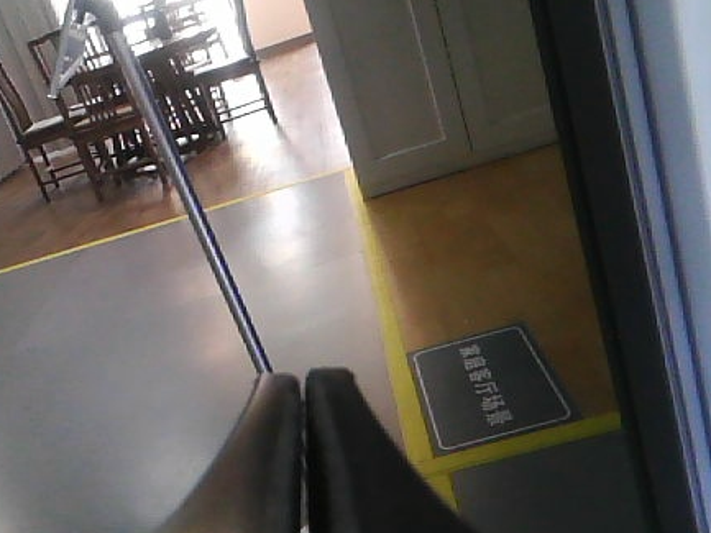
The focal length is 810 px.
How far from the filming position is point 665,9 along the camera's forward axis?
1.755 ft

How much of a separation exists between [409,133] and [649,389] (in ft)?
9.39

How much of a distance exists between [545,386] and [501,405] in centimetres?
11.0

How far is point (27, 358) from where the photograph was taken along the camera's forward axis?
2.93 m

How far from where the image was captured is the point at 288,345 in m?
2.41

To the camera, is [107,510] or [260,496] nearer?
[260,496]

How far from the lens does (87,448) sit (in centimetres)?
219.7

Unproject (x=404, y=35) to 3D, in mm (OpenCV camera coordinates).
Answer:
(199, -940, 3279)

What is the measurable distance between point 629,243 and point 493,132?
2918mm

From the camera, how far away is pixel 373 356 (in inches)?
86.40

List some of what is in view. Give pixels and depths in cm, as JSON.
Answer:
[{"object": "floor sign", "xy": [490, 386], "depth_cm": 191.6}]

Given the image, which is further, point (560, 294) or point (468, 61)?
point (468, 61)

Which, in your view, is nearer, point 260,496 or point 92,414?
point 260,496

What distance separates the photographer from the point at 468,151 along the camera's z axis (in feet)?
11.45

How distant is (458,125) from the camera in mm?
3443

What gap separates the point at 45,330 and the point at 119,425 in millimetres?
1069

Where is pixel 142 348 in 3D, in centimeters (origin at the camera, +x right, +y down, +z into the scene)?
(-71.9, 27.8, 270.9)

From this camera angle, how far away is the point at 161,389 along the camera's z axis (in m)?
2.39
